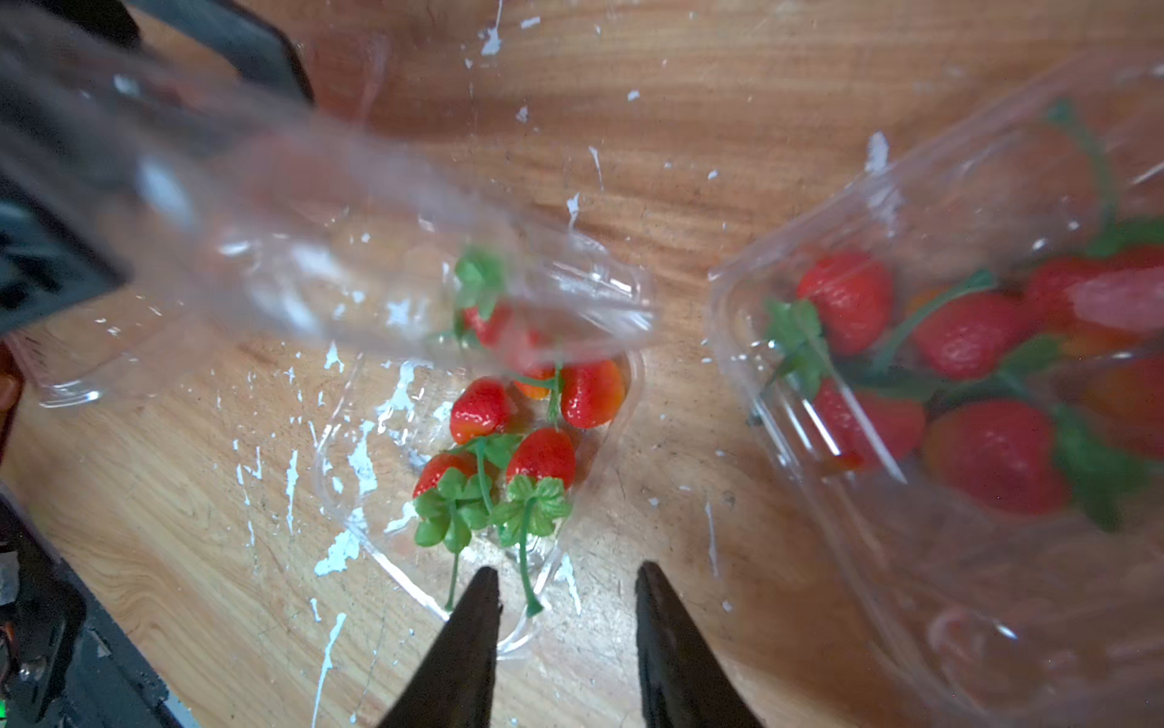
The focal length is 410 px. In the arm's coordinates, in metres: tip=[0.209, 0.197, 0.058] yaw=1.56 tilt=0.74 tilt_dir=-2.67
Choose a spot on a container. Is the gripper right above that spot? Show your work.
Container: at (1016, 608)
Spot straight below the gripper: (627, 542)
Offset right in the picture ≈ 0.098 m
Offset up in the picture ≈ -0.005 m
Picture right, in the arm's axes = (cos(yaw), sin(yaw)) = (cos(1.56), sin(1.56)) = (0.011, 1.000)
Picture up, in the arm's axes = (-sin(yaw), cos(yaw)) = (-1.000, 0.011)
Move = offset right · picture right + offset up · picture up = 0.098 · (0.011, 1.000) + (-0.005) · (-1.000, 0.011) = (0.006, 0.098) m
New position = tip + move = (0.209, 0.197) + (0.006, 0.098) = (0.215, 0.295) m
Length of the move = √(0.006² + 0.098²) = 0.098 m
Lined up (within 0.02 m)? 0.098 ≥ 0.02, so no
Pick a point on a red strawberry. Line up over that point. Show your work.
Red strawberry: at (846, 284)
Spot straight below the gripper: (627, 542)
Offset right in the picture ≈ 0.069 m
Offset up in the picture ≈ 0.076 m
Picture right, in the arm's axes = (cos(yaw), sin(yaw)) = (cos(1.56), sin(1.56)) = (0.011, 1.000)
Picture up, in the arm's axes = (-sin(yaw), cos(yaw)) = (-1.000, 0.011)
Move = offset right · picture right + offset up · picture up = 0.069 · (0.011, 1.000) + 0.076 · (-1.000, 0.011) = (-0.075, 0.070) m
New position = tip + move = (0.209, 0.197) + (-0.075, 0.070) = (0.134, 0.267) m
Length of the move = √((-0.075)² + 0.070²) = 0.103 m
Already lined up (within 0.02 m)? 0.103 ≥ 0.02, so no
